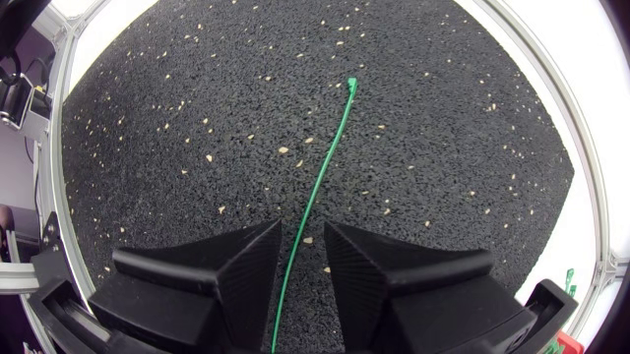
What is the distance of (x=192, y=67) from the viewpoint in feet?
0.604

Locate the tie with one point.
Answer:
(325,161)

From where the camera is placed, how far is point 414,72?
169 millimetres

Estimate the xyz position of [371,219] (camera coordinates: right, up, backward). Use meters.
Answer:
(0.046, -0.037, -0.148)

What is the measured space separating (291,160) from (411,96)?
11.1 cm

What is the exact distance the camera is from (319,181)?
0.509 ft

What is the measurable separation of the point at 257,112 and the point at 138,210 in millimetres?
142

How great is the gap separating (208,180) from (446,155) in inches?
7.38

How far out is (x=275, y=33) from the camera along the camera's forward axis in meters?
0.185

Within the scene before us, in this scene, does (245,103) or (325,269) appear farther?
(245,103)

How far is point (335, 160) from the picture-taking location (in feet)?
0.517

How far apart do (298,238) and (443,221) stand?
10.9 centimetres

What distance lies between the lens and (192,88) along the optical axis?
0.586 ft

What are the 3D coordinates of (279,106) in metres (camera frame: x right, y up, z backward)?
(-0.021, 0.046, -0.168)

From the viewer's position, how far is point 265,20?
190 mm

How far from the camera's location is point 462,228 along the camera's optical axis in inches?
5.53

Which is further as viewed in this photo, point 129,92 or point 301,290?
point 129,92
